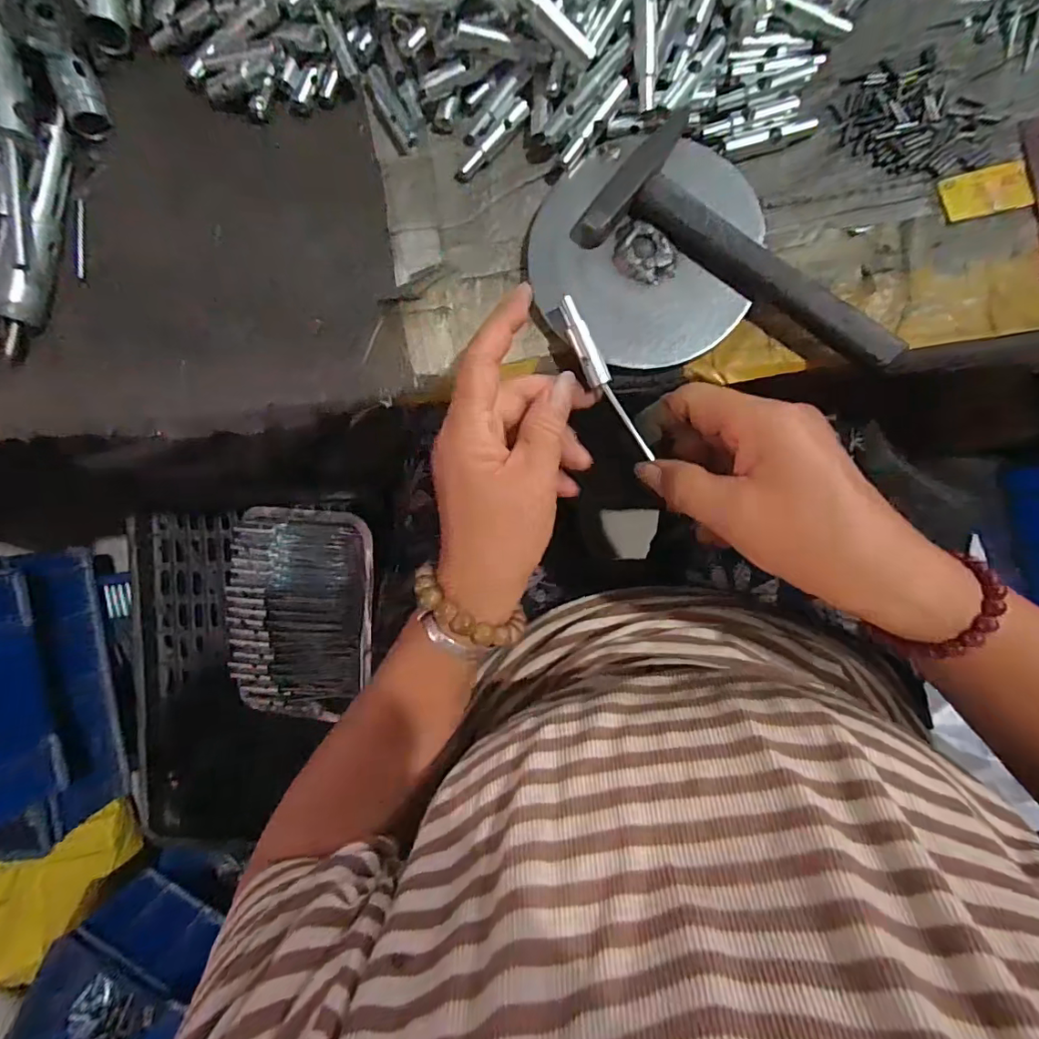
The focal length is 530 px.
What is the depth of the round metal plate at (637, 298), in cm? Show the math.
Edges: (526, 241), (764, 241)
Real size across the view ~ 13.0 cm
Size in the image = 764 - 526 = 238 px
Depth = focal length * real size / size in the image = 530 * 13.0 / 238 = 28.9 cm
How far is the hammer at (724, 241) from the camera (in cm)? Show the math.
Edges: (656, 128), (885, 368)
Real size across the view ~ 17.7 cm
Size in the image = sqrt((885 - 656)**2 + (368 - 128)**2) = 332 px
Depth = focal length * real size / size in the image = 530 * 17.7 / 332 = 28.3 cm
